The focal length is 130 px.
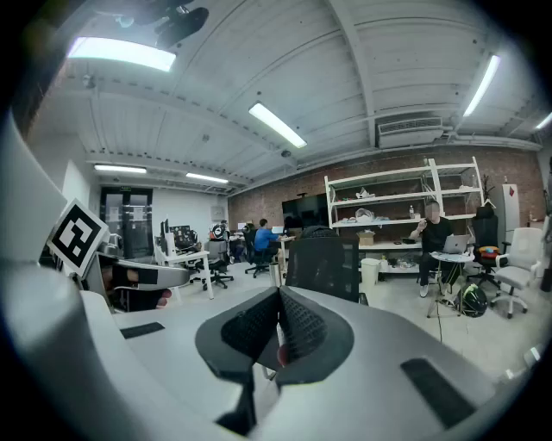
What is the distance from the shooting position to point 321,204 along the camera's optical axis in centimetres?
285.4

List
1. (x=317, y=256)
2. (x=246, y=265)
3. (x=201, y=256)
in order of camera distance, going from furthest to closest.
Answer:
1. (x=246, y=265)
2. (x=201, y=256)
3. (x=317, y=256)

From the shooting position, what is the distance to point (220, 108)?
5.167 feet

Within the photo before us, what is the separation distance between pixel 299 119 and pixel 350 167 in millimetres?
1720

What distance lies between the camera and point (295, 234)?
370.7 cm

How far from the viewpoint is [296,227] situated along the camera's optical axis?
10.792ft

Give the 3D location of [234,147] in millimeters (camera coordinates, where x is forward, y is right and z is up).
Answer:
(2772, -1076, 1806)

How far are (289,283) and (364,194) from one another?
2.385 meters

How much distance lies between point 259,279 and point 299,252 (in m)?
2.069

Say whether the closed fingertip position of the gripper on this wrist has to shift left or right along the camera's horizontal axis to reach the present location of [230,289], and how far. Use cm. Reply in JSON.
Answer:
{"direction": "left", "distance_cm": 89.7}

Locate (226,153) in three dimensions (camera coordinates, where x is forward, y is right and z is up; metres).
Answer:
(2.995, -1.360, 1.792)

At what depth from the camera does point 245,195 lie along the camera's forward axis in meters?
5.166

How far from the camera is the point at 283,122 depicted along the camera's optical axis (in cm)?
167.8

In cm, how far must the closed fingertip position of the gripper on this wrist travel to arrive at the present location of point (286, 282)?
87.9

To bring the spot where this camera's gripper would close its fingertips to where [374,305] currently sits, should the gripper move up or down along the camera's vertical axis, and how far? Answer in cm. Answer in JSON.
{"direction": "down", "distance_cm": 102.5}

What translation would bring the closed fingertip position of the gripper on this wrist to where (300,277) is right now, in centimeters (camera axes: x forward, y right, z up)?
(77.2, 15.7, -33.3)

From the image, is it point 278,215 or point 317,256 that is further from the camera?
point 278,215

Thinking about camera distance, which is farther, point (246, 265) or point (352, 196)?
point (246, 265)

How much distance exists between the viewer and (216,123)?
1674mm

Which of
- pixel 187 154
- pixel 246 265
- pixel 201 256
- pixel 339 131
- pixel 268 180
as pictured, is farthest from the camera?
pixel 268 180

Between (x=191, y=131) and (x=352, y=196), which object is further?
(x=352, y=196)

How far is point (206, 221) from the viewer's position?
5253 mm

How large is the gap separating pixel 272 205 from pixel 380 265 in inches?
133.43

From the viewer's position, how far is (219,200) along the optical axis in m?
5.752

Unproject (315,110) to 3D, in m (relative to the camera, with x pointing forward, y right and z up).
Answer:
(1.789, 0.615, 1.937)

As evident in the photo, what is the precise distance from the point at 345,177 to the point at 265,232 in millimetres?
2406

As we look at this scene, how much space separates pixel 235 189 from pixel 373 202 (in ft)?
16.835
